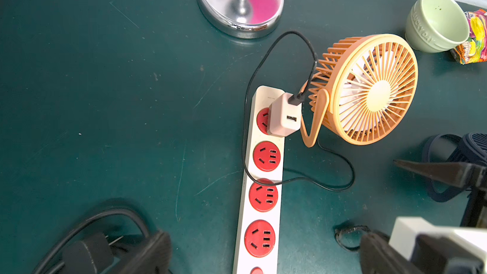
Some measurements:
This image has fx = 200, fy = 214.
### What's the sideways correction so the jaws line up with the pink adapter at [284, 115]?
Right 21 mm.

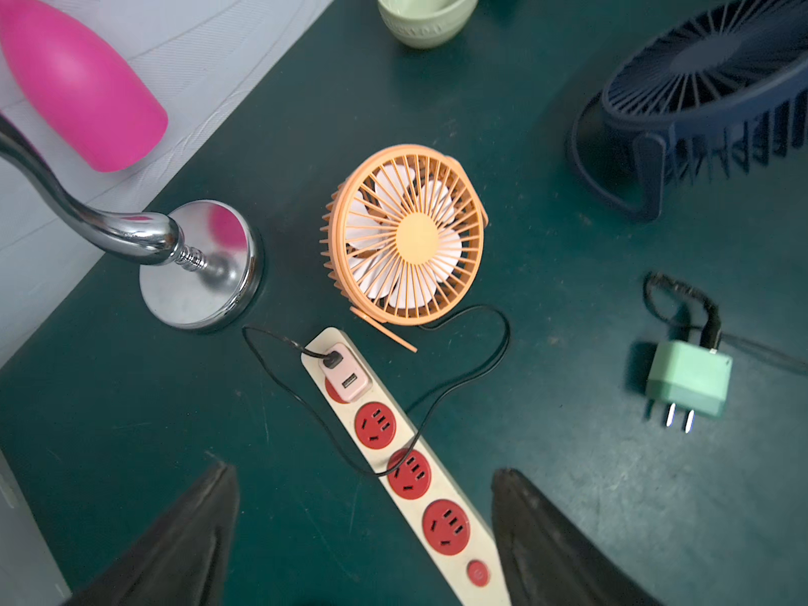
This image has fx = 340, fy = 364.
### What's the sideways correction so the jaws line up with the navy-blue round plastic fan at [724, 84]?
Right 237 mm.

